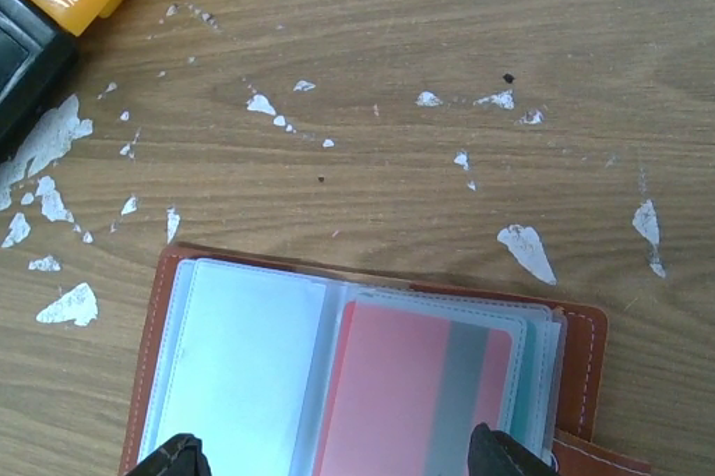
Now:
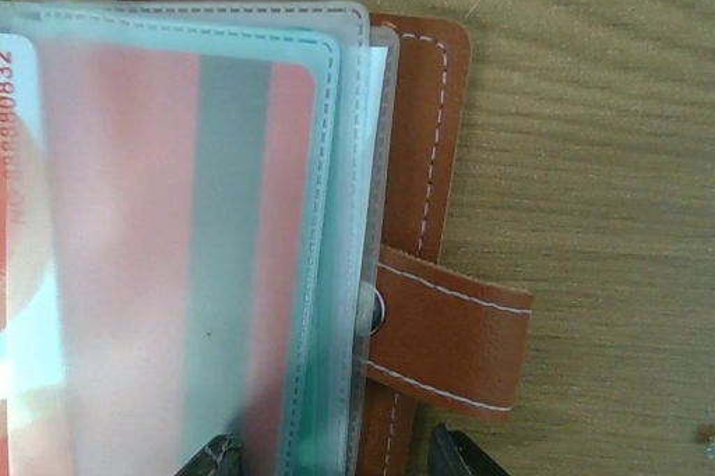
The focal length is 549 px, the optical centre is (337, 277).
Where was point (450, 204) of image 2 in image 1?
[611, 414]
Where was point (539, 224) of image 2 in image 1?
[670, 434]
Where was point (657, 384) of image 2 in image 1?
out of view
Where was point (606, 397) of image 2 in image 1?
out of view
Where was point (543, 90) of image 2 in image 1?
[672, 355]
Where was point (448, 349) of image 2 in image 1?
out of view
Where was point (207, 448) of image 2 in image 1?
on the gripper
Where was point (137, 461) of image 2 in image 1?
out of view
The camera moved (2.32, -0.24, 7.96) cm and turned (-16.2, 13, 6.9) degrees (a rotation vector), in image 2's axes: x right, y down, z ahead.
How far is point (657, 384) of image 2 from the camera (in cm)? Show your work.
Match in image 1: out of view, so can't triangulate
Depth by eye ~ 9.2 cm
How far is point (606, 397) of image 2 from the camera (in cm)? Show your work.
Match in image 1: out of view, so can't triangulate
Depth by eye ~ 9.3 cm
